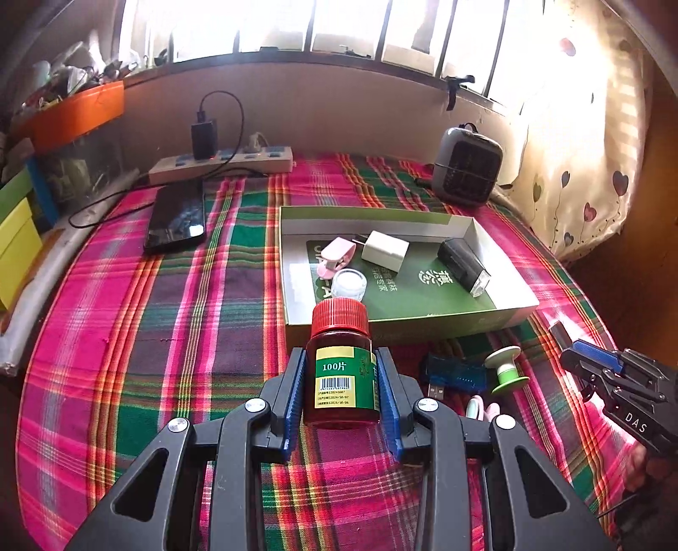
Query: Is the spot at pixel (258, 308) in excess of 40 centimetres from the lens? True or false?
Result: False
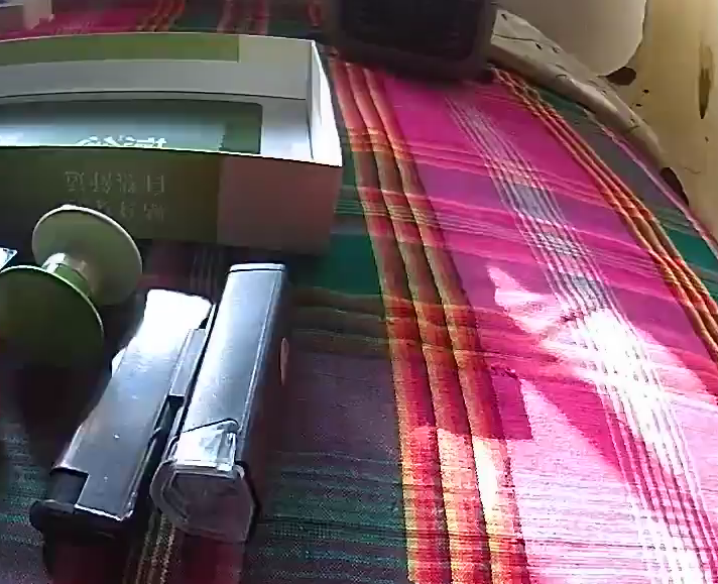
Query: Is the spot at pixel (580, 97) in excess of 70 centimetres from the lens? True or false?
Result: False
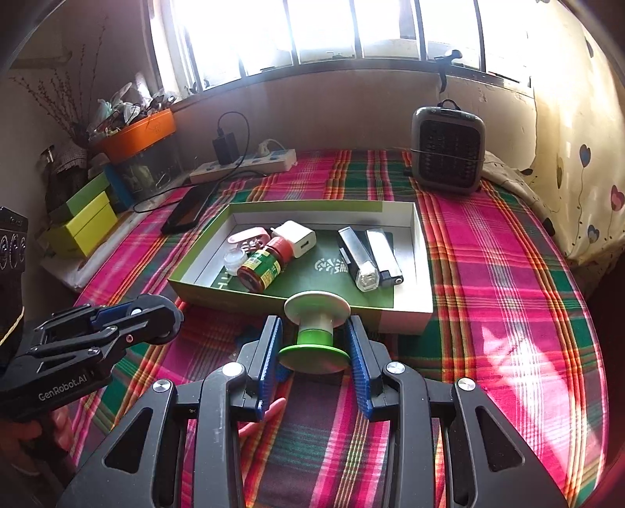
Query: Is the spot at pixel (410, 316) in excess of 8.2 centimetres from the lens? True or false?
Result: True
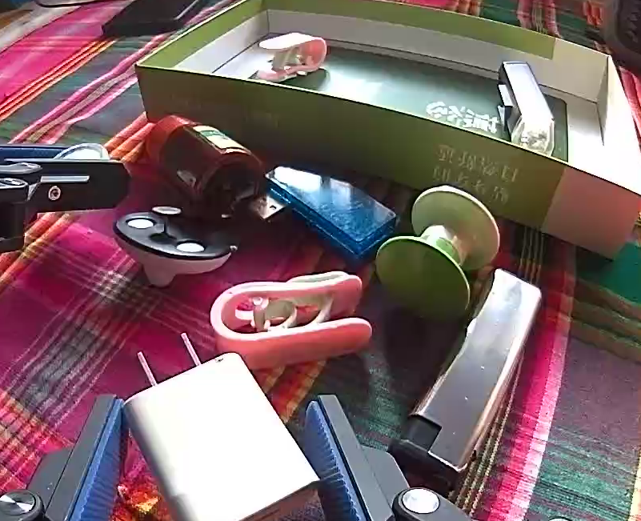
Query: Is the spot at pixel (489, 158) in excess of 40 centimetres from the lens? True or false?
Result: False
